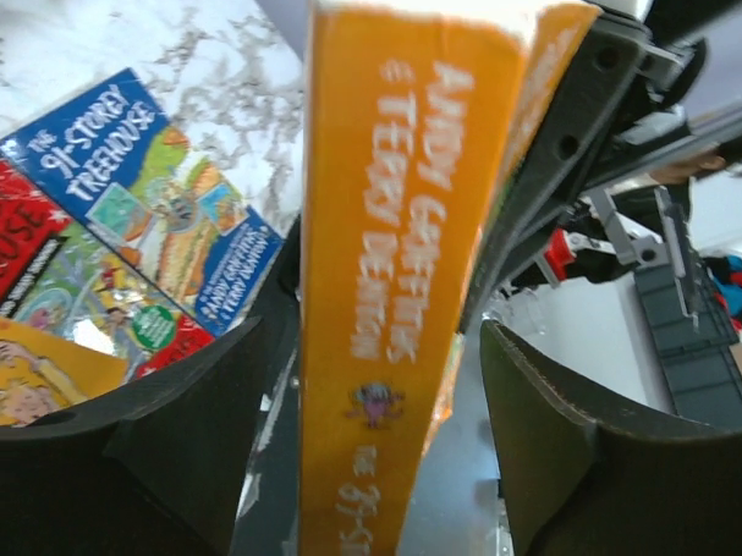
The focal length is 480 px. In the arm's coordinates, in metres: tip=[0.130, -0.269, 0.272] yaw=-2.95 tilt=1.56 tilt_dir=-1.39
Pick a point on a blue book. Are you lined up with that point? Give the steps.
Blue book: at (106, 155)
Where the gripper would land, going straight down: (37, 469)
Error right in the image ≈ -0.053 m (measured parallel to the ground, though from here the point appears right of the landing spot)
Error up in the image ≈ 0.211 m
Image right, in the arm's axes = (cos(yaw), sin(yaw)) = (cos(-2.95), sin(-2.95)) = (-0.982, -0.190)
Image up, in the arm's axes = (-sin(yaw), cos(yaw)) = (0.190, -0.982)
Move = error right × image right + error up × image up = -0.053 × (-0.982, -0.190) + 0.211 × (0.190, -0.982) = (0.092, -0.197) m
New position = tip + move = (0.130, -0.269) + (0.092, -0.197) = (0.222, -0.466) m
Length of the move = √(0.092² + (-0.197)²) = 0.217 m
Lined up (within 0.02 m)? 0.217 ≥ 0.02, so no
